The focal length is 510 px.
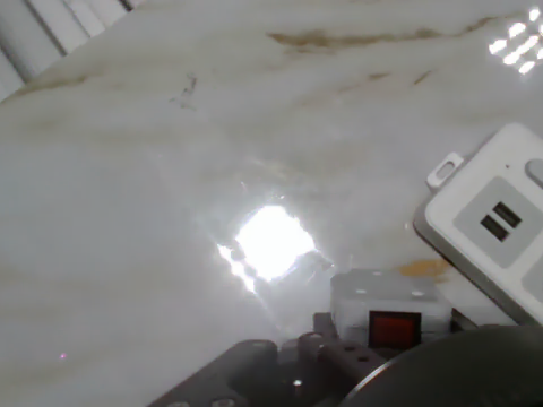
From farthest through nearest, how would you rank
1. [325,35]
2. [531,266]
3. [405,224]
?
[325,35]
[405,224]
[531,266]

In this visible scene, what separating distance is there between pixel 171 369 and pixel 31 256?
99mm

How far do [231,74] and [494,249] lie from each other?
17.1cm

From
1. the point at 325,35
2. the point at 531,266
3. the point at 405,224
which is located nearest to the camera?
the point at 531,266

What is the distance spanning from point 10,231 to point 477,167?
25.0cm

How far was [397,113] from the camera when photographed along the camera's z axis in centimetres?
28.4

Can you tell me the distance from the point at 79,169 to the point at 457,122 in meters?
0.21

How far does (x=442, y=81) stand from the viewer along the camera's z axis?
285 mm

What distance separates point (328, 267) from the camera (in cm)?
27.4

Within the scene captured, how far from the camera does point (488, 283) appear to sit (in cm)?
24.6

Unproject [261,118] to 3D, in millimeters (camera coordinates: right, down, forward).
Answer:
(-5, -48, 290)

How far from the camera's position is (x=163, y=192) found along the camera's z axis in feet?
0.94

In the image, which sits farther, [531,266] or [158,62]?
[158,62]

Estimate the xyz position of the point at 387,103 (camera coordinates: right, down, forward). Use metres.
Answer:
(0.065, -0.056, 0.286)

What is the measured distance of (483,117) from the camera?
280mm

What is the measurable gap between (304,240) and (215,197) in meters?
0.06

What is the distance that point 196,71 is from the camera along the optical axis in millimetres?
297

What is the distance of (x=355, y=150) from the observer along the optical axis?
0.28m

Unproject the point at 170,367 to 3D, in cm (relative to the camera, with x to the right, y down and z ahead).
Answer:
(-5.3, 8.7, 27.3)

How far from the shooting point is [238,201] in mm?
284

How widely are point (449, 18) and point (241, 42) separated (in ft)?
0.40

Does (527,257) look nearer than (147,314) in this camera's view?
Yes

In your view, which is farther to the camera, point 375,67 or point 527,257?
point 375,67
